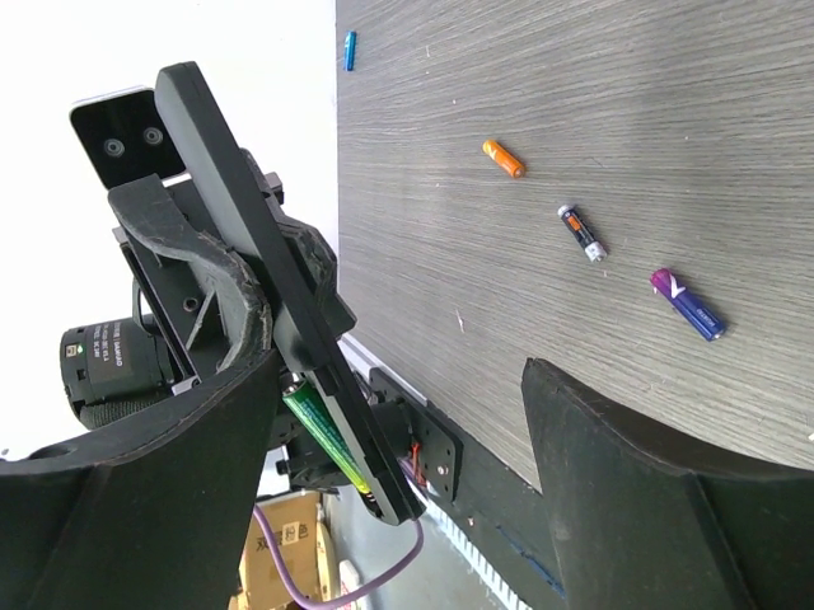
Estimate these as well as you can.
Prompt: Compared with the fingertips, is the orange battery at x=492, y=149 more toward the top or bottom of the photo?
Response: Top

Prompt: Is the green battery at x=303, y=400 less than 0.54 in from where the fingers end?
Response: No

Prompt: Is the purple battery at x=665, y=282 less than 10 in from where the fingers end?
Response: Yes

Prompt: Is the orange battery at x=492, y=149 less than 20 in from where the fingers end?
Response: Yes

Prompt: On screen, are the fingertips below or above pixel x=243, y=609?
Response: Above

